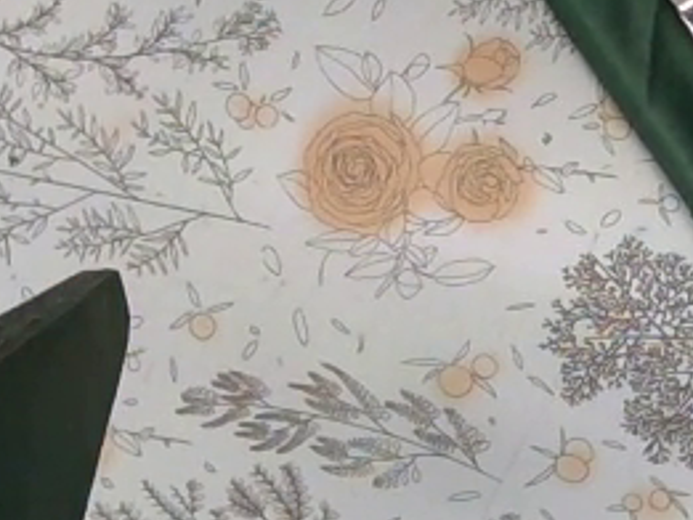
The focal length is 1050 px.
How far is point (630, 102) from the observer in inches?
13.09

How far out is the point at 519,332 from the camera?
349 mm

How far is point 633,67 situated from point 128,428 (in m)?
0.213

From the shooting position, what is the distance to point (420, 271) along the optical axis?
1.161 ft

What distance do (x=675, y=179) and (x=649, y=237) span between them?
0.070ft

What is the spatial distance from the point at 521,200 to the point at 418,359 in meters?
0.064

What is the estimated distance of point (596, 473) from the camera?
13.66 inches

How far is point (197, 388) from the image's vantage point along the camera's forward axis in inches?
14.64

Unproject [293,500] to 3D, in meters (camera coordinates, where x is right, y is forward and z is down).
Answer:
(-0.017, 0.368, 0.081)

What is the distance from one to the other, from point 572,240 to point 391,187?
0.063m

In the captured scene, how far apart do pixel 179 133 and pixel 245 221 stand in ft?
0.127

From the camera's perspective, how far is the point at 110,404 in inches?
5.87

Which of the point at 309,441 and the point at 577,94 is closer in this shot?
the point at 577,94

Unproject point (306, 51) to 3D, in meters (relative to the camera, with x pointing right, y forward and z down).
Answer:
(-0.013, 0.357, -0.072)

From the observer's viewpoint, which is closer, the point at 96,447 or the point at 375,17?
the point at 96,447

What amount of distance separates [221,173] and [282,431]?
91mm

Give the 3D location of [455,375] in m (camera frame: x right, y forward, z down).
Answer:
(0.037, 0.354, 0.038)

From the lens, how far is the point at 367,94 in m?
0.354

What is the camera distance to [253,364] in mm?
367

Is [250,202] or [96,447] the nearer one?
[96,447]

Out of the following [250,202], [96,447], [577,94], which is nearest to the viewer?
[96,447]

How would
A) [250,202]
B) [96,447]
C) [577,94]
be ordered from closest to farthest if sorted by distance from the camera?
[96,447], [577,94], [250,202]

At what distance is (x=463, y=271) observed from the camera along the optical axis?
0.351 metres
